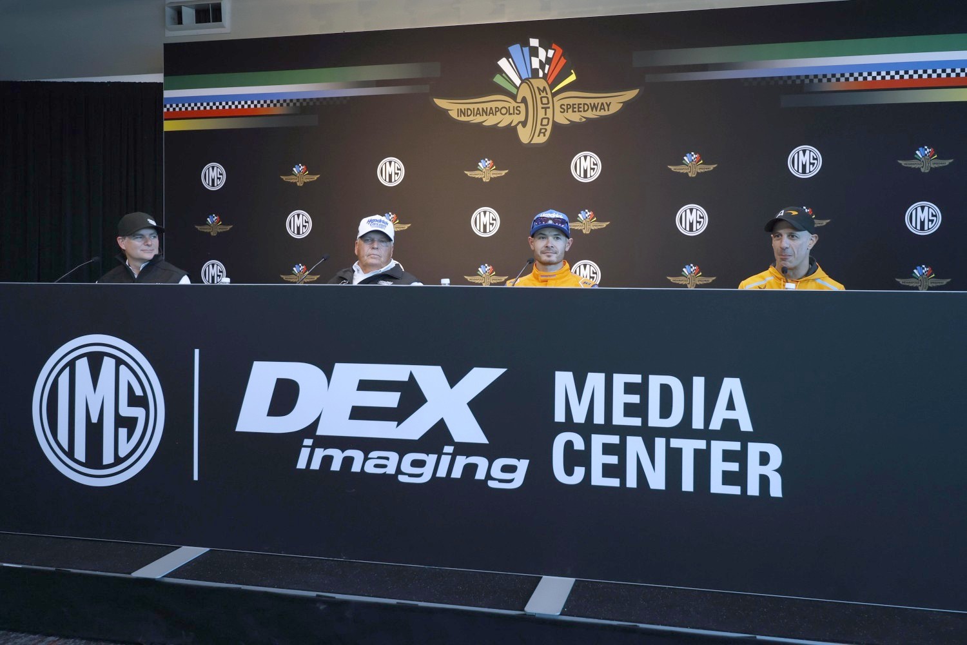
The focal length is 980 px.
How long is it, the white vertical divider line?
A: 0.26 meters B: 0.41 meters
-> B: 0.41 meters
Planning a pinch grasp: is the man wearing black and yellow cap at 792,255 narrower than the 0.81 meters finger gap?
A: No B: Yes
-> B: Yes
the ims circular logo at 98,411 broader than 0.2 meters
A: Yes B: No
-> A: Yes
